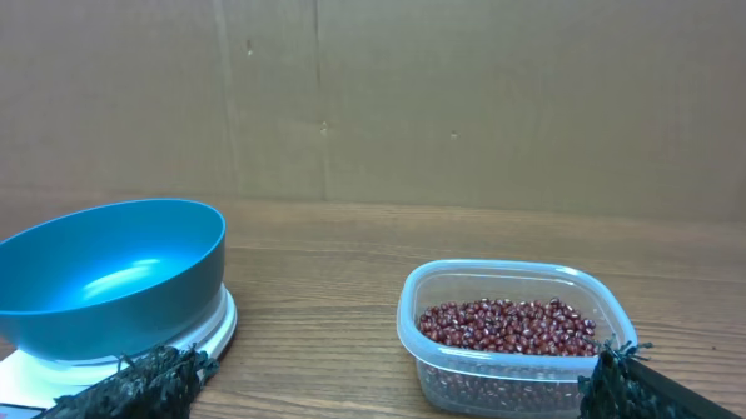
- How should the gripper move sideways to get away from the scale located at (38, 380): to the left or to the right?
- right
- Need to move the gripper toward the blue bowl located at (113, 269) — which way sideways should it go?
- left
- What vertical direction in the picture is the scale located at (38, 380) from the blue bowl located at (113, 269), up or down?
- down
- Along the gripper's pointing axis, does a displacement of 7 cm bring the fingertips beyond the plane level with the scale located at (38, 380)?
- no
